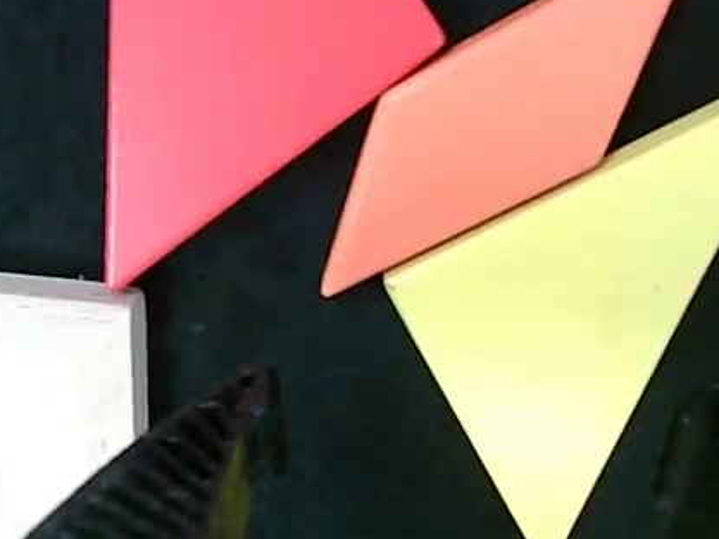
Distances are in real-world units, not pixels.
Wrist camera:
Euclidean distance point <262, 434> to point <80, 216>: 5 centimeters
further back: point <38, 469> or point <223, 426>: point <38, 469>
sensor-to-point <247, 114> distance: 12 centimeters
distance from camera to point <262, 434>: 12 centimeters
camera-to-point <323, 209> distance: 13 centimeters
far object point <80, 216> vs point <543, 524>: point <543, 524>
